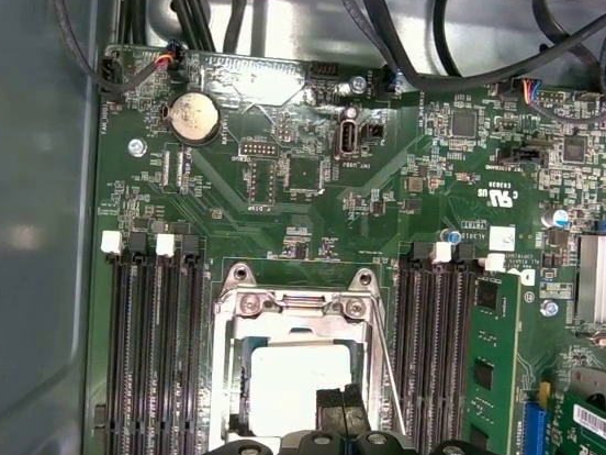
[request] Give the 3D distance separating the spot at (565, 167) and the spot at (268, 23). Report lengths in mm.
[reply] Straight-line distance, the spot at (565, 167) to the spot at (268, 23): 160mm.
[request] I'm trying to figure out if the spot at (565, 167) or the spot at (56, 102) is closer to the camera. Which?
[reply] The nearer to the camera, of the spot at (565, 167) and the spot at (56, 102), is the spot at (56, 102).
[request] distance from camera to the spot at (299, 404) in mm?
[reply] From the lens, the spot at (299, 404) is about 186mm away.
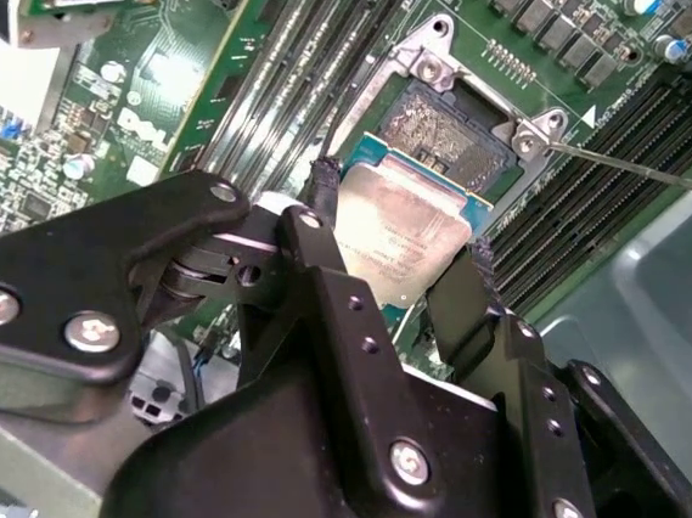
[request] Give the 3D distance separating the spot at (355, 450) and the spot at (61, 251). Report lengths in mm.
[reply] Straight-line distance, the spot at (355, 450) to the spot at (61, 251): 50mm.
[request] I'm trying to figure out if the spot at (399, 452) or the spot at (310, 330) is closer to the camera. Which?
[reply] The nearer to the camera, of the spot at (399, 452) and the spot at (310, 330), is the spot at (399, 452).
[request] distance from camera to the spot at (435, 135) in mm?
[reply] From the lens, the spot at (435, 135) is about 186mm away.
